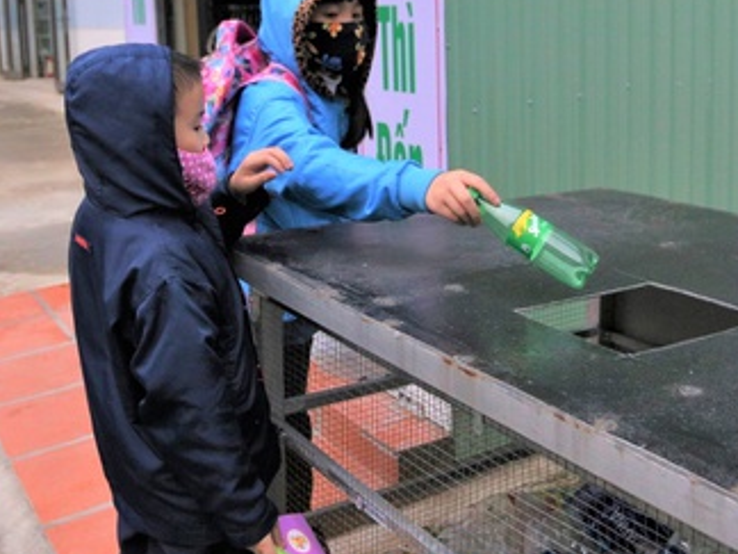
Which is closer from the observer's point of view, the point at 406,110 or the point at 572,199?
the point at 572,199

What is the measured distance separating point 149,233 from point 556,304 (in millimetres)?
732

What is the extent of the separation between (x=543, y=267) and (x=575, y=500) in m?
0.39

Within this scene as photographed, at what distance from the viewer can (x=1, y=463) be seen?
3611 millimetres

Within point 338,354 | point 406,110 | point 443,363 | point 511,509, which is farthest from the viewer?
point 406,110

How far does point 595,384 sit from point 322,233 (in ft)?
3.23

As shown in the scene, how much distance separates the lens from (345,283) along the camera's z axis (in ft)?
5.92

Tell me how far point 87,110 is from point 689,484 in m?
1.20

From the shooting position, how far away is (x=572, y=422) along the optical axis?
123cm

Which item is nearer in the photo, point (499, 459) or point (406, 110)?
point (499, 459)

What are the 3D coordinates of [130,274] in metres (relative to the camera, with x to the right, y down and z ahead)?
(-0.42, -0.01, 1.72)

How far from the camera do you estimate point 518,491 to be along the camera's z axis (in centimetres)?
173

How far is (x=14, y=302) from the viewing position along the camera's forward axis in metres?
5.17

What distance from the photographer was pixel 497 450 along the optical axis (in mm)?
1765

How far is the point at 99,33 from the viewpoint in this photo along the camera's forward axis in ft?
42.0

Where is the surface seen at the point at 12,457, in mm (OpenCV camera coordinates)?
(-1280, 629, 3623)

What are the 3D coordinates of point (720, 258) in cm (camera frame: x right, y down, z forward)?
(69, -4, 189)

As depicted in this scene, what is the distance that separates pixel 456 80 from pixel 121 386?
1.75 m

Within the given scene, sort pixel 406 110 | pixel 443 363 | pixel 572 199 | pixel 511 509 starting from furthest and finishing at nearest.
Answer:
pixel 406 110
pixel 572 199
pixel 511 509
pixel 443 363

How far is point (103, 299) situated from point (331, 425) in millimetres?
642

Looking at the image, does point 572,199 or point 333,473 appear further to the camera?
point 572,199

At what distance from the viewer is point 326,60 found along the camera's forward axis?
2.27 metres

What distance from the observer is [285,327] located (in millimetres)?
2121
